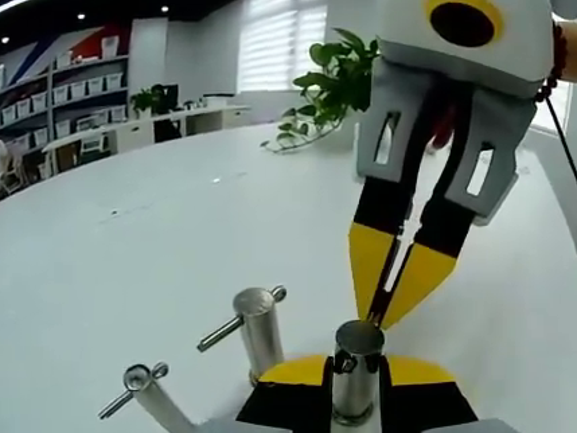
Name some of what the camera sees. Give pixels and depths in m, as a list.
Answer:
- table (105, 254): 0.284 m

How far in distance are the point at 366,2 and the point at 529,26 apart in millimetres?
3084

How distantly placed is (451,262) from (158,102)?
364.0 cm

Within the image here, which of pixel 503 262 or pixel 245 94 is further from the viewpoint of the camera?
pixel 245 94

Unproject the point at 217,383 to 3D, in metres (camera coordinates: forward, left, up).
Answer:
(0.148, 0.048, -0.099)

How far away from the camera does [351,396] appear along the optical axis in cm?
10.9

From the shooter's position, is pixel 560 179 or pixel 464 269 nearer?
pixel 464 269

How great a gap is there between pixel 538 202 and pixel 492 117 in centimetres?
53.8

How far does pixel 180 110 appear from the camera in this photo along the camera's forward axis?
344.2cm

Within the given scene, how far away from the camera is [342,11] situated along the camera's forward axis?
2.44 meters

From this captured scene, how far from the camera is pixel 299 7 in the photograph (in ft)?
9.50

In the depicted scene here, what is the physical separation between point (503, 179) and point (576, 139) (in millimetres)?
2365

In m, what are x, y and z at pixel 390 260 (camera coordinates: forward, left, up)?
(0.119, -0.045, -0.019)

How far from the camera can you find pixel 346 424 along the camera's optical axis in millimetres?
118

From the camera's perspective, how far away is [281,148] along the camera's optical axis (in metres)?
0.73

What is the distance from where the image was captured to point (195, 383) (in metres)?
0.15

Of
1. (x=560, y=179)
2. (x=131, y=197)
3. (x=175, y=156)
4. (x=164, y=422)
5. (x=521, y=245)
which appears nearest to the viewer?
(x=164, y=422)

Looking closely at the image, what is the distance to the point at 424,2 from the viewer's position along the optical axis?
0.07m
